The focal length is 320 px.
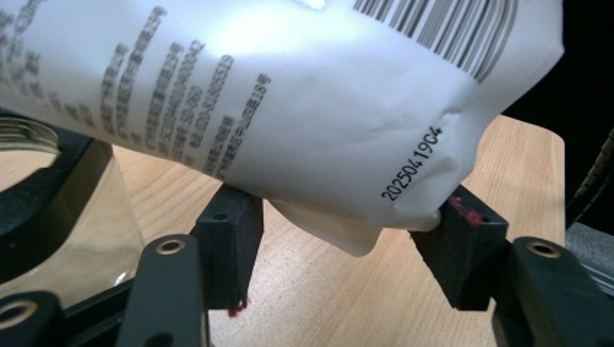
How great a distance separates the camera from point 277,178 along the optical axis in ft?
0.239

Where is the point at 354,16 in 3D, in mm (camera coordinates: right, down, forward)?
(9, -31, 62)

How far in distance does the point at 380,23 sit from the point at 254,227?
0.058 metres

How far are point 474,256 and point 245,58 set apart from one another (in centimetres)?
6.5

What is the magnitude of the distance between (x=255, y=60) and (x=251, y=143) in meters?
0.017

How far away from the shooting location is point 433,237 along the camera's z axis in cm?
8.5

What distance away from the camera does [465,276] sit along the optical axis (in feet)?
0.240

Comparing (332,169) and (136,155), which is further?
(136,155)

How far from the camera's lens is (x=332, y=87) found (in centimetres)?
6.2

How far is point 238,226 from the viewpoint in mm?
72

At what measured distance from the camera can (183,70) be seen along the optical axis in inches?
2.41

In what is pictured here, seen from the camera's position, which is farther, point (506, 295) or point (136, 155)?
point (136, 155)

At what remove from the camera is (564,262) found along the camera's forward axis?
0.205 ft

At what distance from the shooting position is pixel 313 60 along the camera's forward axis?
0.200ft

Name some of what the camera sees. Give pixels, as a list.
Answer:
- clear vessel [109,217]

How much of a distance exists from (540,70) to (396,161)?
47 mm

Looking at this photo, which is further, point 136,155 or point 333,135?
point 136,155

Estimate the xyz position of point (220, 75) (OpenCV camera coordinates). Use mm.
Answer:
(-17, -19, 61)
